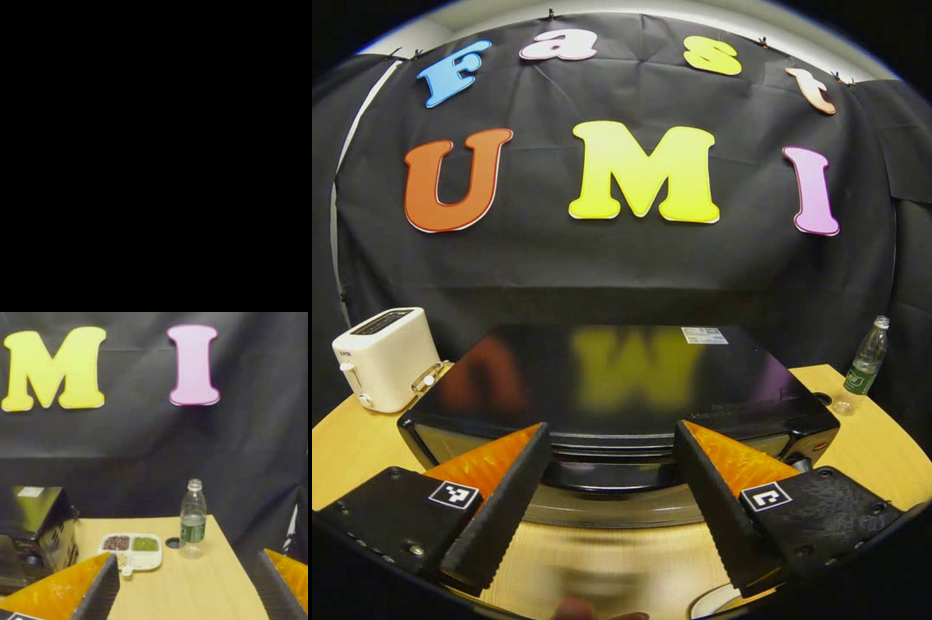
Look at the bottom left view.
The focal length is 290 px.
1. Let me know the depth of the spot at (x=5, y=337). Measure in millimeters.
743 mm.
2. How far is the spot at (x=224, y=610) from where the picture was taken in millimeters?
458 mm.
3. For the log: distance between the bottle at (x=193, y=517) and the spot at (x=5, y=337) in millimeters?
869 mm.
